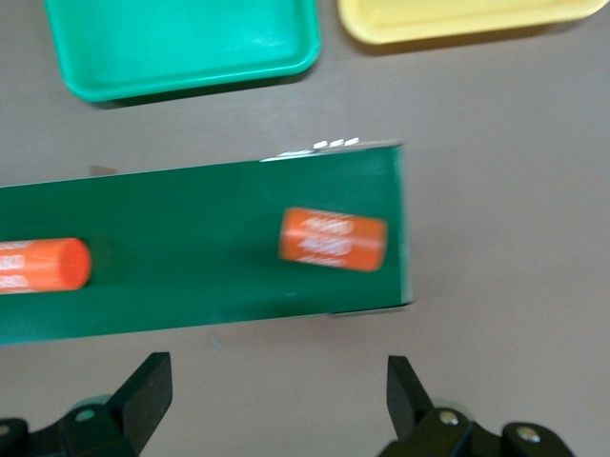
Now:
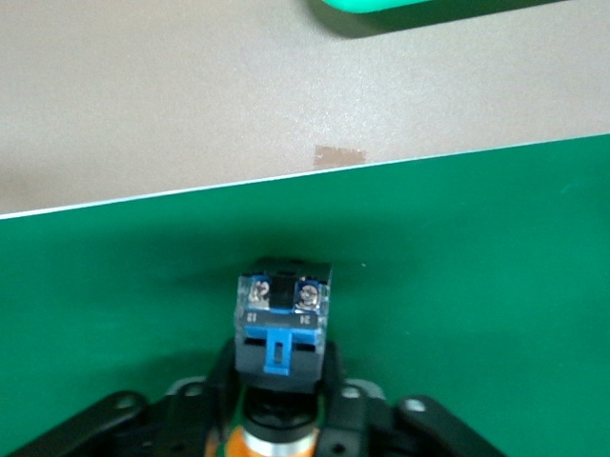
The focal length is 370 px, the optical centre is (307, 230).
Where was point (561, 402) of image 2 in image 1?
[164, 289]
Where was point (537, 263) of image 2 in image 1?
[145, 225]
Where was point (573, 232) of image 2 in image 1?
[159, 211]
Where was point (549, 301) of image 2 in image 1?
[153, 242]
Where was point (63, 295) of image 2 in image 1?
out of view
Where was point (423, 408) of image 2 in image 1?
on the gripper
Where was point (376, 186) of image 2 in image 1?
[70, 189]
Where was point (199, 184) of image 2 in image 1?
[29, 183]
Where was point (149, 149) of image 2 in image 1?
out of view
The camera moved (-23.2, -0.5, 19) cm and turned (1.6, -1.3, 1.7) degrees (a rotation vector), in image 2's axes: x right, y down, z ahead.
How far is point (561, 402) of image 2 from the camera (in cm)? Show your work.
Same point in image 1: (164, 289)
Lens distortion: small
Without the rotation = (164, 289) rotated by (-1.6, 1.3, -1.7) degrees = (175, 303)
Parallax in x = 175 - 561 = -386 px
Pixels from centre = 175 - 307 = -132 px
Depth = (focal length · move right - pixels from centre · move ahead) / parallax = (370 · (-23.2) - (-132) · 19) / (-386) = (-8584 - (-2508)) / (-386) = -6076 / (-386) = 15.7 cm
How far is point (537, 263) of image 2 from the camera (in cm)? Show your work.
Same point in image 1: (145, 225)
Lens distortion: small
Without the rotation = (145, 225) rotated by (-1.6, 1.3, -1.7) degrees = (155, 240)
Parallax in x = 155 - 537 = -382 px
Pixels from centre = 155 - 307 = -152 px
Depth = (focal length · move right - pixels from centre · move ahead) / parallax = (370 · (-23.2) - (-152) · 19) / (-382) = (-8584 - (-2888)) / (-382) = -5696 / (-382) = 14.9 cm
